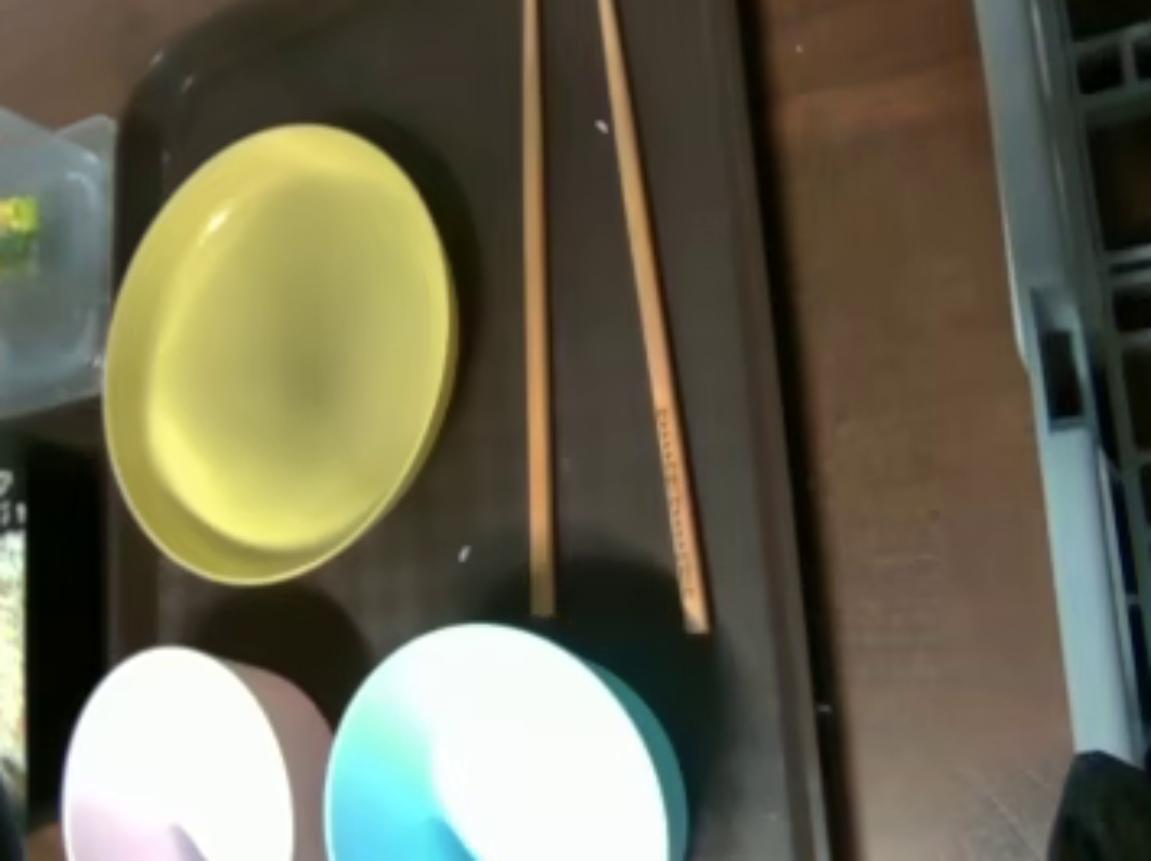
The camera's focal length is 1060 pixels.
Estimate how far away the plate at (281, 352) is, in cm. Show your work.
Real size ≈ 18.2 cm
Edges: (279, 128), (279, 579)
Size in pixels = 579 − 128 = 451 px
Depth = focal length × real size ÷ size in pixels = 1060 × 18.2 ÷ 451 = 42.8 cm
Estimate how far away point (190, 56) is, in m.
0.48
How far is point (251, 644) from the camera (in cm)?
43.0
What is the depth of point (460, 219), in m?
0.40
